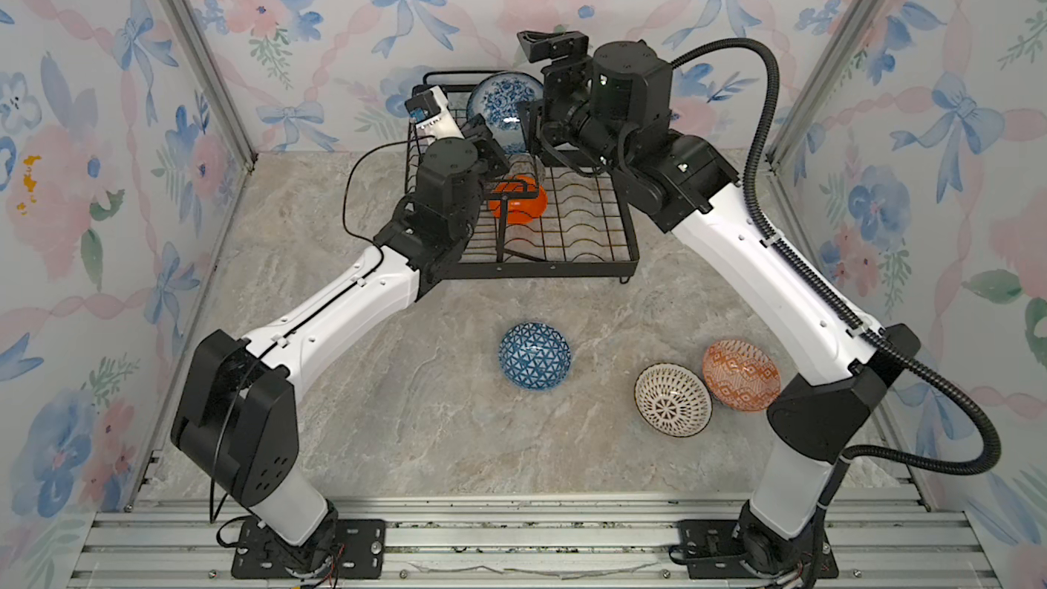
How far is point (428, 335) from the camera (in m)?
0.96
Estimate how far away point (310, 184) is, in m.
1.18
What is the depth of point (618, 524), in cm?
79.0
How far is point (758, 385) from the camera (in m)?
0.88
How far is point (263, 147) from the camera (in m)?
1.25
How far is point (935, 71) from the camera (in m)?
0.82
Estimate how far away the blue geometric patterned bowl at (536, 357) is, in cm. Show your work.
Opposite edges: (500, 357), (572, 357)
True span: about 11.8 cm
Apparent span = 572 - 500 = 72 px
Focal length: about 550 px
Distance from the camera = focal length * true span / apparent span = 550 * 11.8 / 72 = 90.1 cm
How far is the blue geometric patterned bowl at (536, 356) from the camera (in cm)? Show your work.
Opposite edges: (536, 322), (536, 391)
True span: about 10.9 cm
Apparent span = 391 - 322 = 69 px
Distance from the camera = focal length * true span / apparent span = 550 * 10.9 / 69 = 86.9 cm
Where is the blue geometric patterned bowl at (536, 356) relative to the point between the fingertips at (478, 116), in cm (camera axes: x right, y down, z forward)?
9.6, 37.4, 14.2
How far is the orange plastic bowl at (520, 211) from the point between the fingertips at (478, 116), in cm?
34.1
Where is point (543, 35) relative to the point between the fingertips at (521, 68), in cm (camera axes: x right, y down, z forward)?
2.1, -2.4, -5.3
